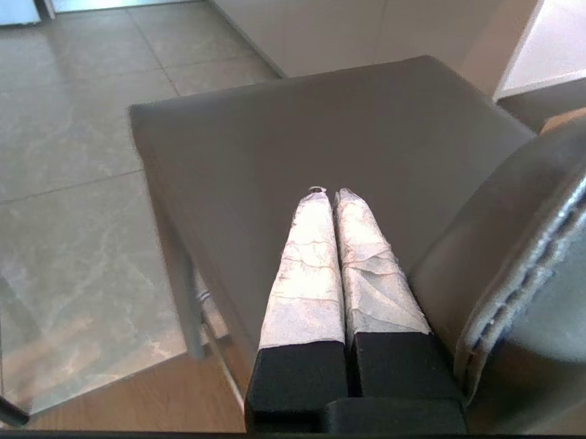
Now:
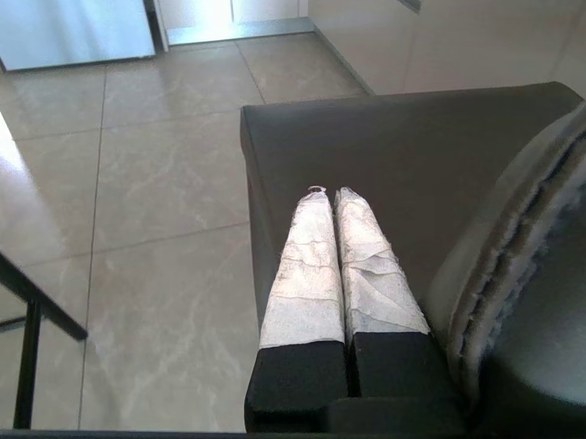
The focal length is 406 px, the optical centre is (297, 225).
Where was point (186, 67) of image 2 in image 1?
[76, 33]
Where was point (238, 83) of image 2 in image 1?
[132, 48]
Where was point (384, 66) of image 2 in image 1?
[265, 24]
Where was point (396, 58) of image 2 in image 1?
[273, 15]
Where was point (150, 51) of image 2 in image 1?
[35, 18]
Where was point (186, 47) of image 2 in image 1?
[74, 14]
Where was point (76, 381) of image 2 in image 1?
out of view
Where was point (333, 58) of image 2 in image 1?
[225, 25]
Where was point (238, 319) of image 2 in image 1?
[147, 246]
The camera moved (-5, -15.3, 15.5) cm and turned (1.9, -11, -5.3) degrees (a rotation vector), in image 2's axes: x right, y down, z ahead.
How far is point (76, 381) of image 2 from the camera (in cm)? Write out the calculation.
In image 1: out of view, so can't triangulate
Estimated depth ≈ 80.6 cm
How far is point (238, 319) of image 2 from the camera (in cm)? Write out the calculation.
In image 1: (147, 246)
Lens distortion: small
Corrected for the turn = (147, 246) rotated by (-1.9, 11, 5.3) degrees = (229, 248)
Disparity in y = 248 - 319 = -71 px
Pixels from centre = 248 - 225 = 23 px
Depth = (focal length * move down - pixels from centre * move ahead) / disparity = (406 * (-15.3) - 23 * 15.5) / (-71) = (-6211.8 - 356.5) / (-71) = -6568.3 / (-71) = 92.5 cm
